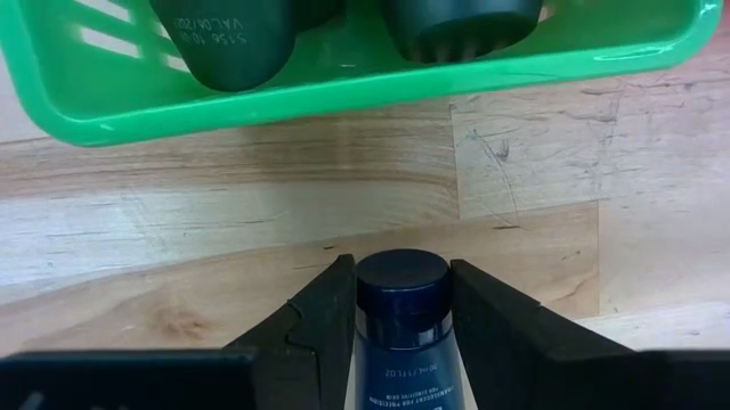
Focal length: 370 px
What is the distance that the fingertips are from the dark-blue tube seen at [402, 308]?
The fingertips are 1.2 cm from the dark-blue tube seen at [402, 308].
